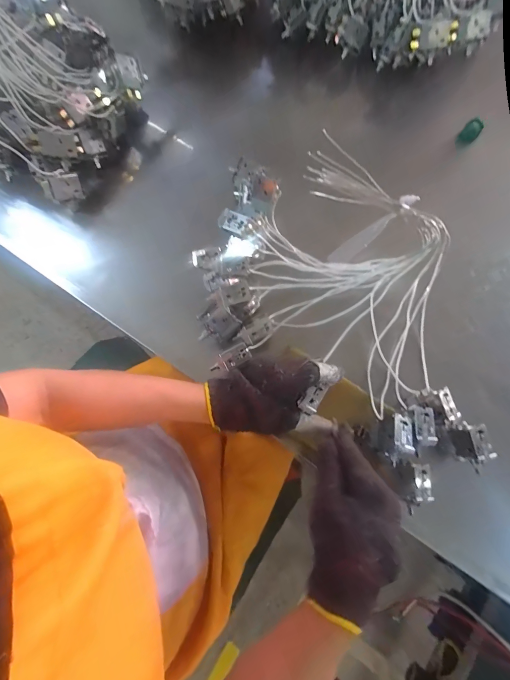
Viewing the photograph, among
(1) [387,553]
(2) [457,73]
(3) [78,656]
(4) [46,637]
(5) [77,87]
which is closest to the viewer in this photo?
(4) [46,637]

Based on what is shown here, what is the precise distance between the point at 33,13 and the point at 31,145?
0.197 m

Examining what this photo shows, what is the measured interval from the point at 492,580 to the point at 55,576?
0.453 meters

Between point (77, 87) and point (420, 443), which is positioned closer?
point (420, 443)

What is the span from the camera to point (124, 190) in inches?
21.27

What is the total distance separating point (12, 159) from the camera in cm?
46.5

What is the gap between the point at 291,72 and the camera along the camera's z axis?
643mm

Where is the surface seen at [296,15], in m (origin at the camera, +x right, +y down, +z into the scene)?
(0.074, -0.585, 0.565)

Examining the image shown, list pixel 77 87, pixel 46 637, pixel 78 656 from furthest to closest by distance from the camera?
pixel 77 87
pixel 78 656
pixel 46 637

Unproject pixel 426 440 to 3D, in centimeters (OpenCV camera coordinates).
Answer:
(18.6, 10.9, 34.0)

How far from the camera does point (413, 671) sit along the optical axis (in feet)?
1.695

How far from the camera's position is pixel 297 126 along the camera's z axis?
28.38 inches

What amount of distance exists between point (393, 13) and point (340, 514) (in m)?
0.786

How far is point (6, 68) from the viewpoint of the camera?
17.72 inches

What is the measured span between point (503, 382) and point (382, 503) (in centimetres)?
33.1

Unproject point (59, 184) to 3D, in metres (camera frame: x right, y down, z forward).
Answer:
(-0.293, -0.232, 0.469)

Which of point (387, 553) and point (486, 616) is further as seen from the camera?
point (486, 616)

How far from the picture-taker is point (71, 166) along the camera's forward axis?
48.3cm

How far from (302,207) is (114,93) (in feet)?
1.126

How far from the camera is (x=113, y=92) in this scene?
1.604 ft

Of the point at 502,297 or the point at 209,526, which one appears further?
the point at 502,297

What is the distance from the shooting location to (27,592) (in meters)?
0.169

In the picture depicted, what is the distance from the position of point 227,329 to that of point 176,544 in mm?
250
